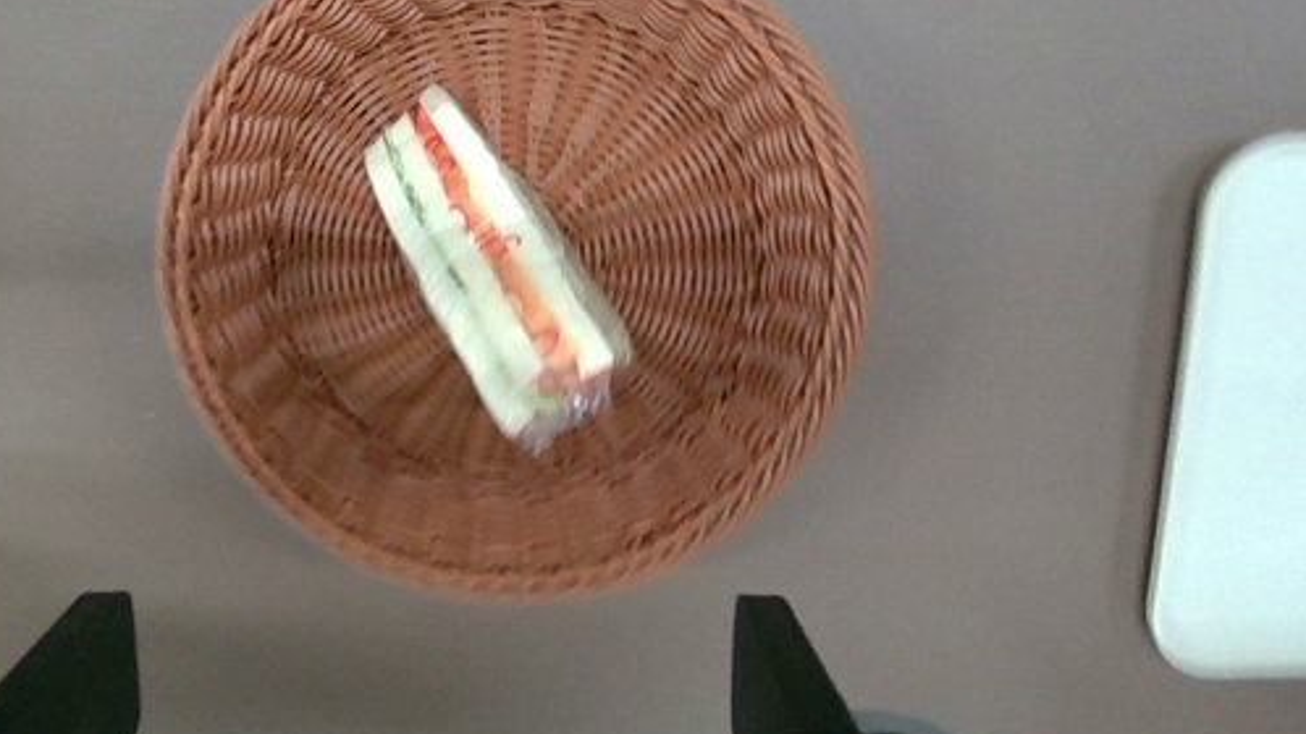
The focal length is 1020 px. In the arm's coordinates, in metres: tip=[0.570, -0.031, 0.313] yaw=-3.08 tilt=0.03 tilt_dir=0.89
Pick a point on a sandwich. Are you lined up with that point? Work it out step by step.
Sandwich: pixel (491, 302)
Where the gripper would land: (493, 324)
Offset right in the image ≈ -0.001 m
Offset up in the image ≈ 0.007 m
Image right, in the arm's axes = (cos(yaw), sin(yaw)) = (cos(-3.08), sin(-3.08)) = (-0.998, -0.062)
Image up, in the arm's axes = (-sin(yaw), cos(yaw)) = (0.062, -0.998)
Move = offset right * image right + offset up * image up = -0.001 * (-0.998, -0.062) + 0.007 * (0.062, -0.998) = (0.001, -0.007) m
Goal = tip + move = (0.570, -0.031) + (0.001, -0.007) = (0.571, -0.038) m
Distance to move = sqrt(0.001^2 + (-0.007)^2) = 0.007 m
Lined up (within 0.02 m)? 0.007 < 0.02, so yes
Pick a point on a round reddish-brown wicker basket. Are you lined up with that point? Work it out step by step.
Round reddish-brown wicker basket: pixel (237, 297)
Where the gripper would land: (493, 324)
Offset right in the image ≈ -0.116 m
Offset up in the image ≈ -0.006 m (as if seen from straight overhead; perspective puts the point's pixel above the landing spot)
Image right, in the arm's axes = (cos(yaw), sin(yaw)) = (cos(-3.08), sin(-3.08)) = (-0.998, -0.062)
Image up, in the arm's axes = (-sin(yaw), cos(yaw)) = (0.062, -0.998)
Move = offset right * image right + offset up * image up = -0.116 * (-0.998, -0.062) + (-0.006) * (0.062, -0.998) = (0.115, 0.013) m
Goal = tip + move = (0.570, -0.031) + (0.115, 0.013) = (0.685, -0.018) m
Distance to move = sqrt(0.115^2 + 0.013^2) = 0.116 m
Lined up (within 0.02 m)? 0.116 >= 0.02, so no
